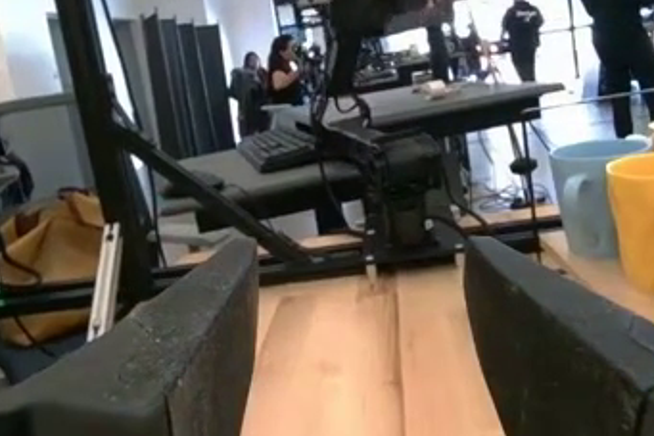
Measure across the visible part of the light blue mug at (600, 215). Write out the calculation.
Physical size ≈ 11.5 cm
Edges: (600, 141), (600, 258)
Size in pixels = 258 - 141 = 117 px
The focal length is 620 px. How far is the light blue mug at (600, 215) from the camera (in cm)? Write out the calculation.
Depth = focal length × physical size / size in pixels = 620 × 11.5 / 117 = 60.9 cm
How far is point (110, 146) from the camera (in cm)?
77.6
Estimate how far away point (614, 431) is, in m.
0.064
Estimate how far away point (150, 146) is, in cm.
77.8
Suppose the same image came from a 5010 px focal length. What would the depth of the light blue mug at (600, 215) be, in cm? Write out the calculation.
Depth = focal length × physical size / size in pixels = 5010 × 11.5 / 117 = 492.4 cm
